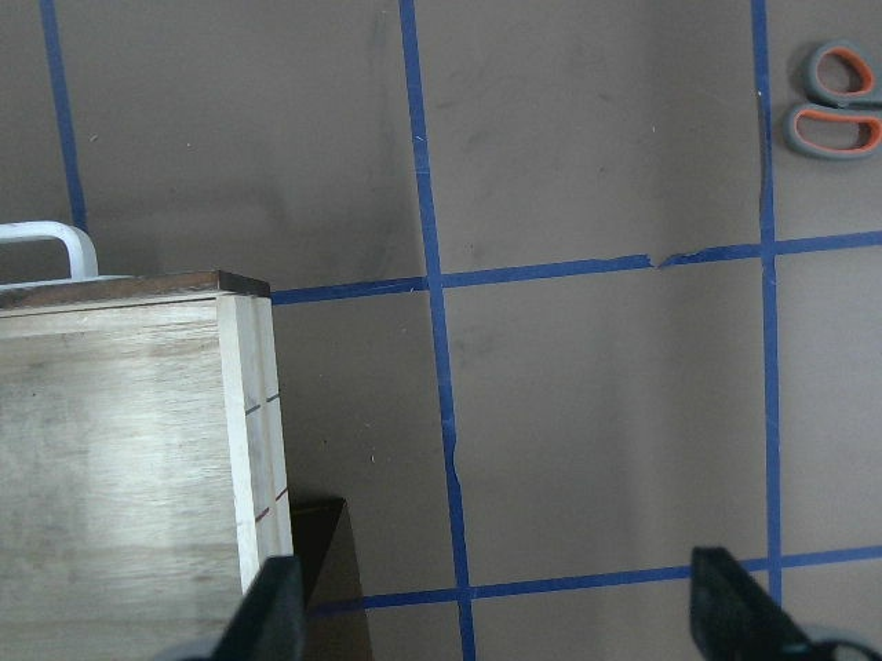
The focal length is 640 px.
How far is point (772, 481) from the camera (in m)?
0.48
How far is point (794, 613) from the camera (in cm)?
49.5
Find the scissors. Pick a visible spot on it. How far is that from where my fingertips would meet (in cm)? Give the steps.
Where the fingertips would meet: pixel (491, 563), depth ~ 16.0 cm
Scissors: pixel (834, 106), depth ~ 43.8 cm
Forward = object depth - fingertip depth = 43.8 - 16.0 = 27.8 cm
Right of the fingertips ~ 25.7 cm
Down from the fingertips ~ -21.3 cm
Straight-line distance = sqrt(forward**2 + right**2 + down**2) = sqrt(27.8**2 + 25.7**2 + (-21.3)**2) = 43.4 cm
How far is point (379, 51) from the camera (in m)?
0.43
